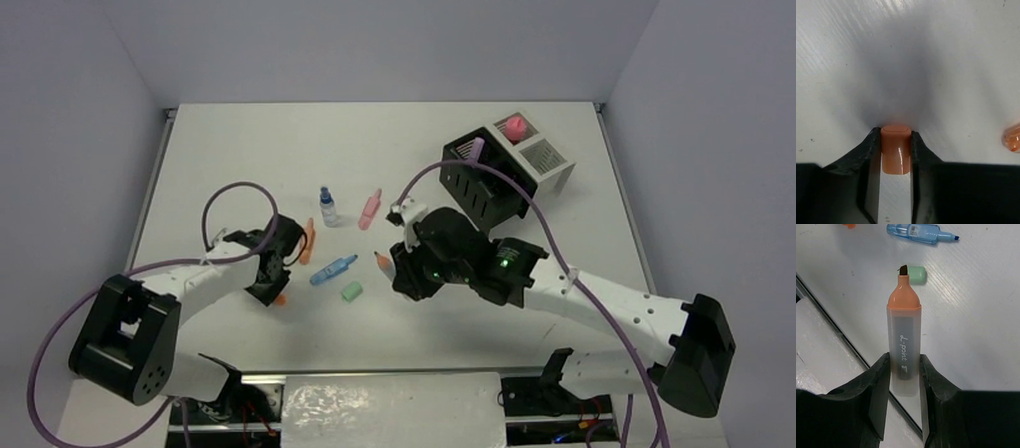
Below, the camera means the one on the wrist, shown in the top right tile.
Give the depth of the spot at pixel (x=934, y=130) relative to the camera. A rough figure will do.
About 15 cm
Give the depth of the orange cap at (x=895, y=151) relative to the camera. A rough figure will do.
About 13 cm
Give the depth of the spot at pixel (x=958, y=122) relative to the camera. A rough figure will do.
About 15 cm
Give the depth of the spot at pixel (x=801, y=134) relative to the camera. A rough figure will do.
About 15 cm
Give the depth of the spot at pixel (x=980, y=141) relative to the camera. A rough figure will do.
About 16 cm
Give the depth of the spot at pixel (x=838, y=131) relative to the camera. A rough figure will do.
About 15 cm
